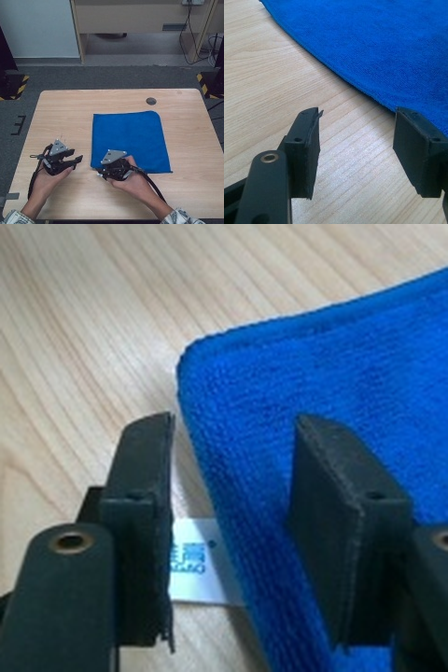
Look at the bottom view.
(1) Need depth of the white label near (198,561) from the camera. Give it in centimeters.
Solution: approx. 11.6 centimetres
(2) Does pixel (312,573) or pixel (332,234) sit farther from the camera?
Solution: pixel (332,234)
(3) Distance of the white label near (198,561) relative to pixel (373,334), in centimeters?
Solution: approx. 9.2 centimetres
